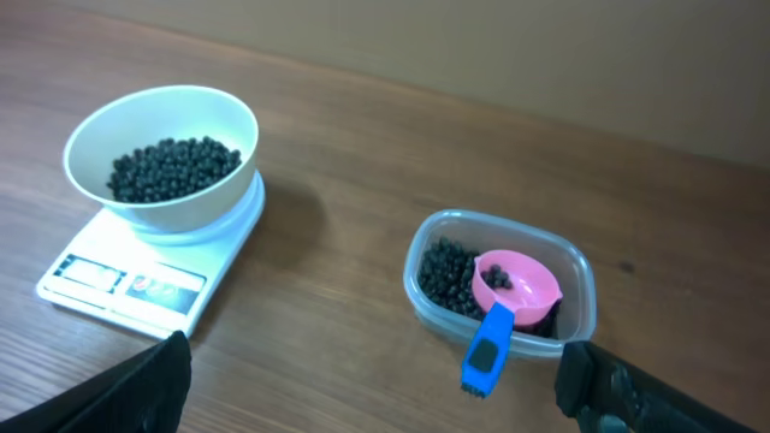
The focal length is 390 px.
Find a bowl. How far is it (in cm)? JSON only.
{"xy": [177, 112], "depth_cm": 42.5}
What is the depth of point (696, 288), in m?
0.430
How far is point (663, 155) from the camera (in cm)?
56.9
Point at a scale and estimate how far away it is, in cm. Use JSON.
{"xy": [135, 274], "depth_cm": 36.6}
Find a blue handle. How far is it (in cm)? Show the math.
Position in the image: (485, 359)
Edges: (471, 343), (506, 357)
Size in pixels = √((506 − 471)² + (357 − 343)²) = 38 px
True size ≈ 2.6 cm
Depth = focal length × true size ÷ size in pixels = 390 × 2.6 ÷ 38 = 26.7 cm
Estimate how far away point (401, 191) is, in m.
0.485
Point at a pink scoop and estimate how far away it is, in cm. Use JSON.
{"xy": [533, 295], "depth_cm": 36.6}
